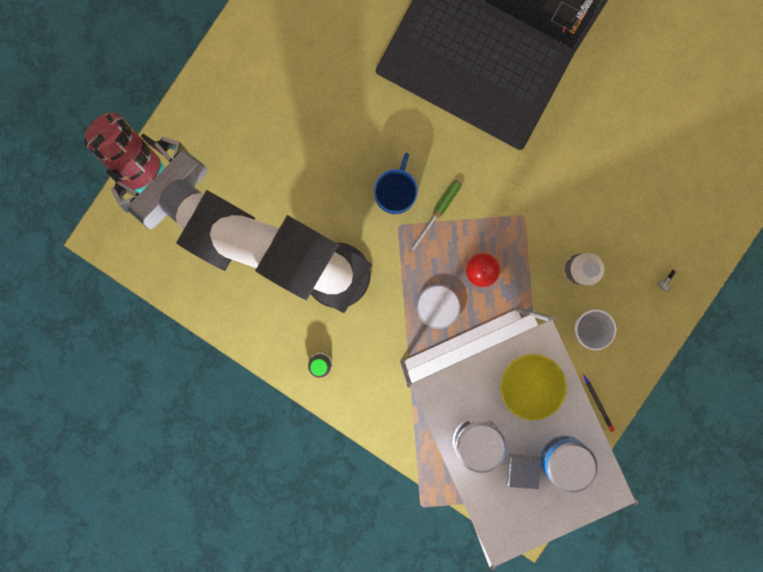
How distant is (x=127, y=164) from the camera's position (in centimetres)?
296.9

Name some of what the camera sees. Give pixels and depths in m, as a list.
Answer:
- bottle (319, 365): 3.059 m
- can (438, 306): 3.158 m

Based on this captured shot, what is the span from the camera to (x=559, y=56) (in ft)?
10.424

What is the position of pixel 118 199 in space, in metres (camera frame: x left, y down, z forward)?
(0.461, -0.153, 2.923)

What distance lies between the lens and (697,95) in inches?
125.64

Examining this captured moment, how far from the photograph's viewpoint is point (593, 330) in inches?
125.65

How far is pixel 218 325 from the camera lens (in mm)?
3192

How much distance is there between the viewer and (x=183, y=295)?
3191mm

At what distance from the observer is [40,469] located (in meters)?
4.025

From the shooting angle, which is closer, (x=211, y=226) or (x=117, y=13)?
(x=211, y=226)

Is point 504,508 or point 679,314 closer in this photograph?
point 504,508

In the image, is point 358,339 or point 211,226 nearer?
point 211,226

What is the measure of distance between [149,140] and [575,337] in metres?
0.890

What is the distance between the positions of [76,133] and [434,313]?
1268mm

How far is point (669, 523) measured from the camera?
403.3 cm

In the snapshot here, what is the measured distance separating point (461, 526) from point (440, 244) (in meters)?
1.071

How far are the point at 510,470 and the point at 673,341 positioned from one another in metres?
0.798

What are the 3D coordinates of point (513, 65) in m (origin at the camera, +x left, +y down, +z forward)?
(-0.252, -0.420, 3.176)
